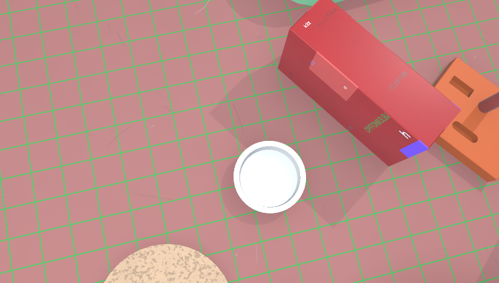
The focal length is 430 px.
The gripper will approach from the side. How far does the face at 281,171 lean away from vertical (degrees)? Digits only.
90
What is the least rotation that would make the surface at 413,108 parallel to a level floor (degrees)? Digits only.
0
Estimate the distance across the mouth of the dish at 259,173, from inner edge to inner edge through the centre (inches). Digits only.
1.9
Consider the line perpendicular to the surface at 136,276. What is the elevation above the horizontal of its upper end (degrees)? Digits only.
90
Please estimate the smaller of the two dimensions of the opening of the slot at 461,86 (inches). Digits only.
0.3
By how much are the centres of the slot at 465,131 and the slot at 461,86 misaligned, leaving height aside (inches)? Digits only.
1.5
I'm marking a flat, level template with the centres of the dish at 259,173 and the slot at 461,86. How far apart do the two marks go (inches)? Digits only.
7.0
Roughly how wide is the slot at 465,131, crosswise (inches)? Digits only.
0.3
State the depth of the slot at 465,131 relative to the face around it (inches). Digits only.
0.3
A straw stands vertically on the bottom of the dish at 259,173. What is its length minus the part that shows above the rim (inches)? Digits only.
0.4
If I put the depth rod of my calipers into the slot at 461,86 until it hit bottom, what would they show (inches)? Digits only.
0.3
